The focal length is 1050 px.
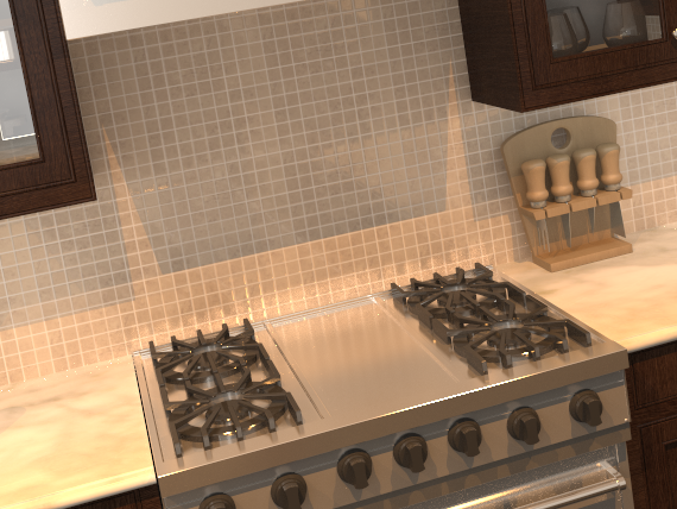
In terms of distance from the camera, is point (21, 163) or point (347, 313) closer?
point (21, 163)

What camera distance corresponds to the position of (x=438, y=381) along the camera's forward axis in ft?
6.81

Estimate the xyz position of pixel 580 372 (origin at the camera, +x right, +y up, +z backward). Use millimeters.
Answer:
(460, -222, -2041)

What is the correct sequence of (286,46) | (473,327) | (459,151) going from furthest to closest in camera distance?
(459,151) > (286,46) > (473,327)

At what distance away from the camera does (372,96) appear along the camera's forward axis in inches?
98.9

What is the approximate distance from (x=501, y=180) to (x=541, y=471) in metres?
0.80

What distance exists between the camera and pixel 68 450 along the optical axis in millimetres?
2059

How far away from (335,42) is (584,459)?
108 cm

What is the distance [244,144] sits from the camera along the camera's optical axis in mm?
2461

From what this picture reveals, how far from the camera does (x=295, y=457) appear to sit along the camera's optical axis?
193 cm

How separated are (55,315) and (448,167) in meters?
1.00

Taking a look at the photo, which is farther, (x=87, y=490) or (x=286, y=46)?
(x=286, y=46)

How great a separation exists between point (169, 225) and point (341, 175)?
16.8 inches

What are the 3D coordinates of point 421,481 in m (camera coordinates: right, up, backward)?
(0.15, -0.41, -2.03)

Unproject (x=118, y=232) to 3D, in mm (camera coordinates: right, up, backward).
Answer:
(-506, 52, -2436)

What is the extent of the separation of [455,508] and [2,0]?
1.31 meters

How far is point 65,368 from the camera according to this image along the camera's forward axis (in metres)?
2.48

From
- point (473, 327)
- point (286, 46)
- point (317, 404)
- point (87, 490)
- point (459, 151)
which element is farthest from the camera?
point (459, 151)

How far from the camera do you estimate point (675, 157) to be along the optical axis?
9.06 feet

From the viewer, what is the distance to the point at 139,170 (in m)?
2.41

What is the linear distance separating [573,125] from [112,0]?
1.30m

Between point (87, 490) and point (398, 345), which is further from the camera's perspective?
point (398, 345)

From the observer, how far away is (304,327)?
8.17 ft
